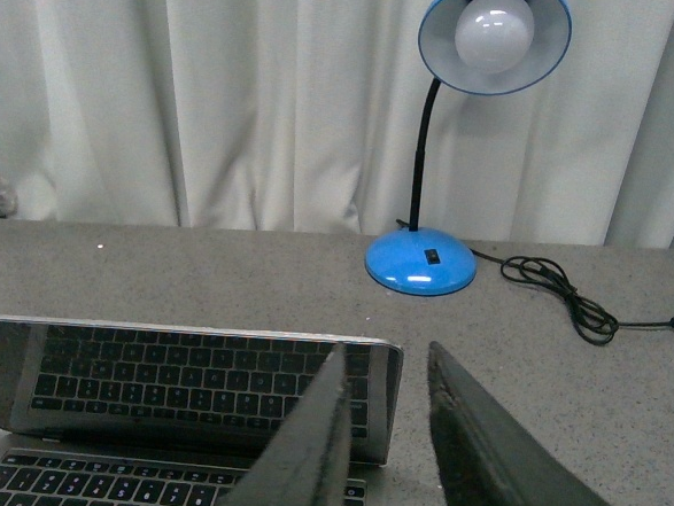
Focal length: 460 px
How far off is the spot at pixel [602, 90] from whoever took this picture (millimeters)? Number only. 543
What's the distance to the spot at pixel [465, 303] from the camera position (millimeters)? Number only. 528
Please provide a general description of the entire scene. An open laptop rests on a grey speckled surface, with its keyboard reflected in the glossy screen. A desk lamp with a blue base and a coiled black cord stands behind it, in front of pale curtains. Dark, blurred gripper fingers extend into the view from the bottom.
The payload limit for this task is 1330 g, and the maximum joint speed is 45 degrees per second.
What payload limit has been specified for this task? 1330 g
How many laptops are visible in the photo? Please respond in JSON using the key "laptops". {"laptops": 1}
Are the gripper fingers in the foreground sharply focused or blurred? They are blurred.
If I drew a straight line from the spot at pixel [602, 90] to the spot at pixel [172, 7], how long would it be (millimeters)? Number only. 516
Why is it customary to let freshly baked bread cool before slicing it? Cooling allows the crumb to set, so that the bread slices cleanly without becoming gummy.
Depth reading at the spot at pixel [358, 325] (millimeters)? Number only. 498
